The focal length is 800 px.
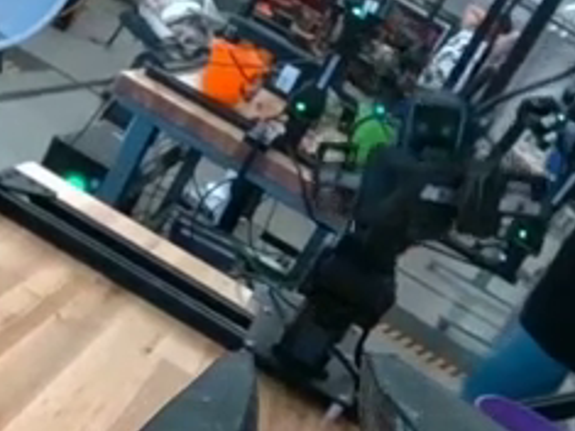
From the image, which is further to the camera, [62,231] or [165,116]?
[165,116]

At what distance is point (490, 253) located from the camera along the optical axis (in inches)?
25.66

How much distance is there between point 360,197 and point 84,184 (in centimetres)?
204.2

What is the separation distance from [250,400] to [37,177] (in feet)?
3.042

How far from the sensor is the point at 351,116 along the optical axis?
238.8 centimetres

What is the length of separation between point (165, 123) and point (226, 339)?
1.169 m

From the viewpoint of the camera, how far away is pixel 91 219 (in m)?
0.892

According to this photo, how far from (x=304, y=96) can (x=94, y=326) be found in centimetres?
145.3

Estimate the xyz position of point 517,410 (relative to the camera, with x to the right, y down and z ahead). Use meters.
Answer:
(0.210, 0.179, 0.731)

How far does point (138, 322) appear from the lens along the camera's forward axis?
2.509 ft

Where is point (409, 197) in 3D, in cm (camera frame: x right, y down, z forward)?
(9.4, -1.4, 62.7)

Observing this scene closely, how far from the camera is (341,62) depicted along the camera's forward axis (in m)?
2.191

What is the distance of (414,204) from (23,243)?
1.312 ft

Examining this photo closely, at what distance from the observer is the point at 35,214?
0.824 m

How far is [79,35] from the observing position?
19.470ft

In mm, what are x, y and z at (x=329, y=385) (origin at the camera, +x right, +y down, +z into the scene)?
(41, 175, 809)

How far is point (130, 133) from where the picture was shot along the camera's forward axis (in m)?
1.946

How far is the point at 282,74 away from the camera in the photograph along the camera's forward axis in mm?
2580

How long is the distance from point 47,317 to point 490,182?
15.34 inches
